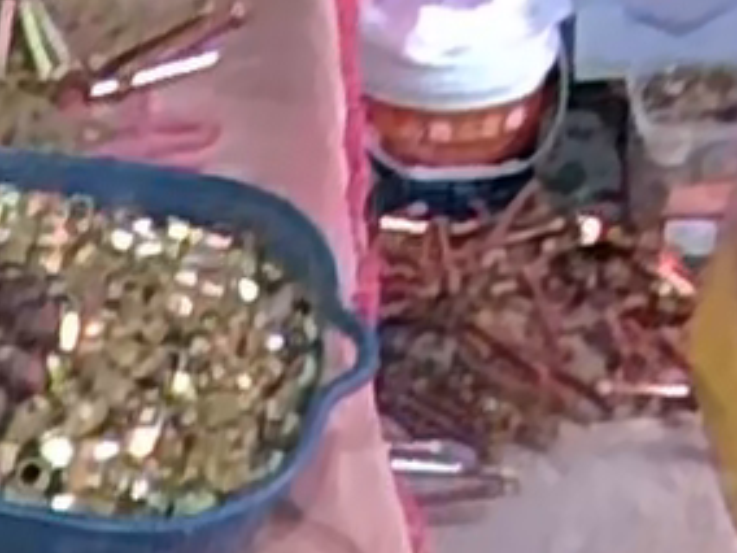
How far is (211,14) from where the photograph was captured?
3.660ft

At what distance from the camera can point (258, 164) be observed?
1.027m

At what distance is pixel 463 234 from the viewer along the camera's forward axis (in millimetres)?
1752

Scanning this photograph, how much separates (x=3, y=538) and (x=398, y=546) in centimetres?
28.6

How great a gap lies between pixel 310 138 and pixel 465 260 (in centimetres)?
66.0

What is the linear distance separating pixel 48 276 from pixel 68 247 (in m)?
0.038

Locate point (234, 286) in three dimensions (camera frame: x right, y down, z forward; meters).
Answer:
(-0.052, 0.004, 0.709)

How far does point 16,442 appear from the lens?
60.4cm

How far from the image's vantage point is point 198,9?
1126mm

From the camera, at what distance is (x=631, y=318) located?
1.663 metres

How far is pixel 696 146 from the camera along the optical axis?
5.479 ft

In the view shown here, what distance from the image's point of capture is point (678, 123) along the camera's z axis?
5.500ft

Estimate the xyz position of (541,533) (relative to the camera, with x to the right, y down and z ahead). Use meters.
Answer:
(0.131, 0.198, 1.437)

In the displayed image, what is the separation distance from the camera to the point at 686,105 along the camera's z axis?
1.682 m

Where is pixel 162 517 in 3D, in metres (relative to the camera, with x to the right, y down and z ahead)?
(-0.067, 0.078, 0.592)
